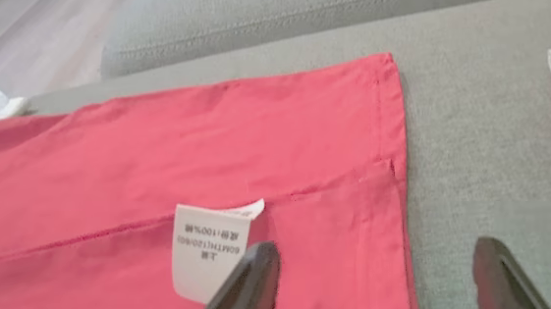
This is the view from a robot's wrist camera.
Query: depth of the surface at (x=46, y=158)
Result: 303 mm.
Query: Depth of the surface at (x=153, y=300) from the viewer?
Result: 188 mm.
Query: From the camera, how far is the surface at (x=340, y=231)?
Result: 190 mm.
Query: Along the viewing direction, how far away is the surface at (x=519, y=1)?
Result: 339 mm.
